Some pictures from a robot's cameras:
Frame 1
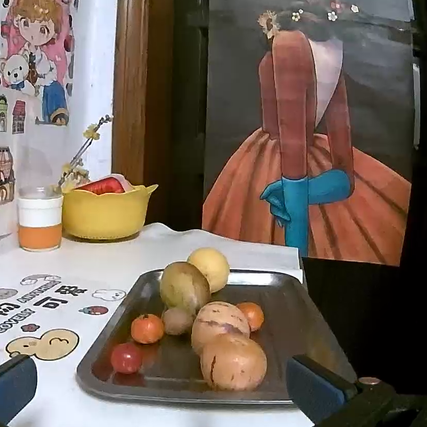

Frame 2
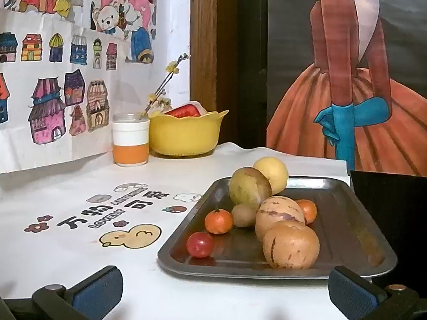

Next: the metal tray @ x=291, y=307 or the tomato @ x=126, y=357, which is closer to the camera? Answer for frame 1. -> tomato
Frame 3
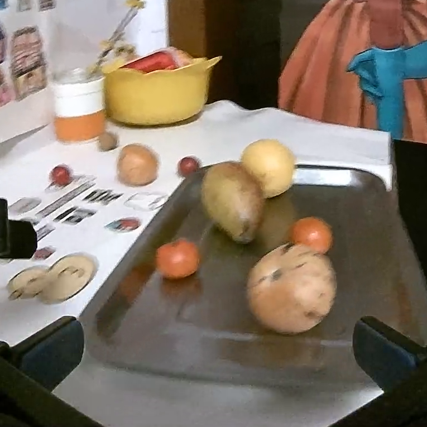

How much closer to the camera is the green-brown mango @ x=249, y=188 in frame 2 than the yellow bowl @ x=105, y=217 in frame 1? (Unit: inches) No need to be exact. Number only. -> 13
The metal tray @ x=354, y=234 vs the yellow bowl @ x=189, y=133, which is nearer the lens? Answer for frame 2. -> metal tray
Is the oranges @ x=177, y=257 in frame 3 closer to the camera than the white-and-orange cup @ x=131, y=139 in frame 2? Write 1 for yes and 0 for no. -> 1
